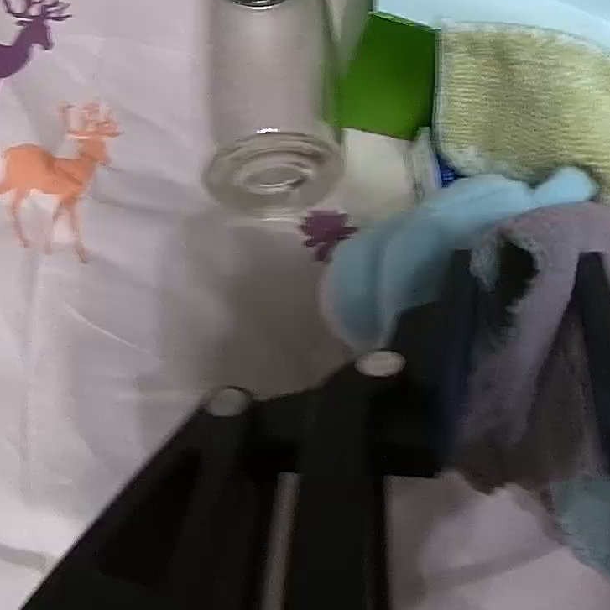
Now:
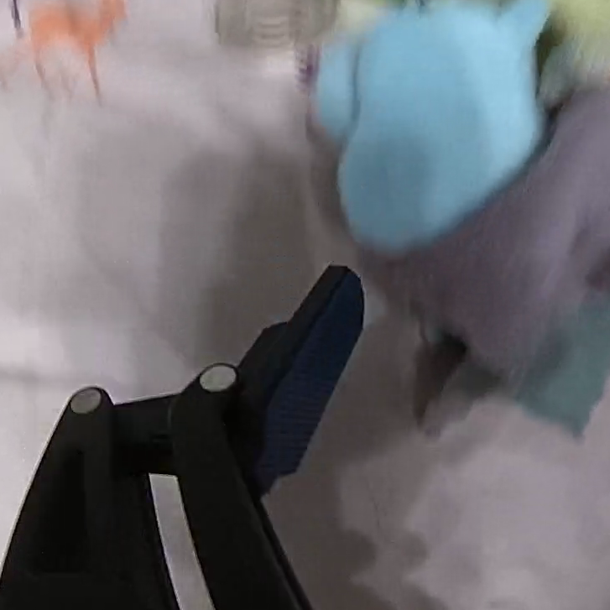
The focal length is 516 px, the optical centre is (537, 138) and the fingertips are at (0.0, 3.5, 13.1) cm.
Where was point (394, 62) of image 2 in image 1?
[419, 252]
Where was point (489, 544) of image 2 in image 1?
out of view
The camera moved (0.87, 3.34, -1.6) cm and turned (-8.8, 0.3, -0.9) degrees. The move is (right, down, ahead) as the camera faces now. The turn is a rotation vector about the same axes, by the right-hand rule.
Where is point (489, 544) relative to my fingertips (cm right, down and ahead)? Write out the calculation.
Same point in image 1: out of view, so can't triangulate
Depth ≈ 14.0 cm
Right of the camera ≈ -1.7 cm
Down from the camera ≈ 14.4 cm
Offset = (right, down, depth) - fingertips = (-1.7, 14.4, 14.0) - (0.0, 3.5, 13.1) = (-1.7, 10.9, 0.9) cm
Would the fingertips close on that exact spot? no
